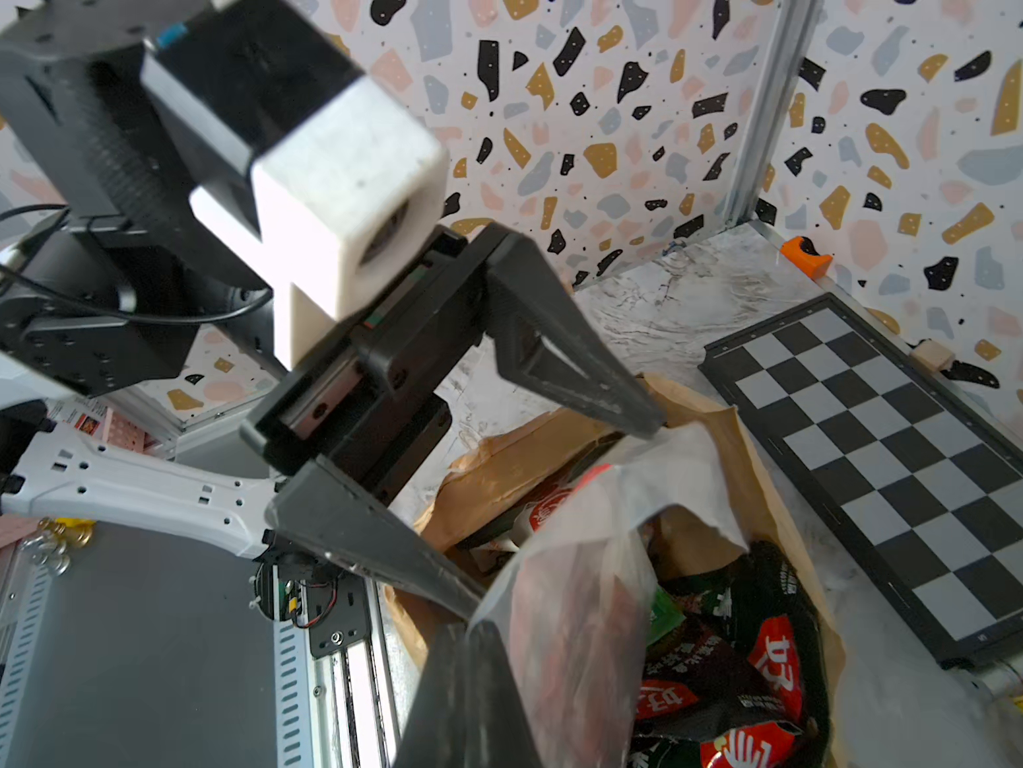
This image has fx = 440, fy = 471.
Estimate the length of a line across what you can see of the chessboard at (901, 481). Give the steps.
Physical size ~ 18.8 cm
Opposite edges: (836, 535), (979, 418)
Size in the image = sqrt((979 - 836)**2 + (535 - 418)**2) = 185 px
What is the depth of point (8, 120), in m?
0.135
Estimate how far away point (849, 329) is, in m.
0.535
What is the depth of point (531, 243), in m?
0.153
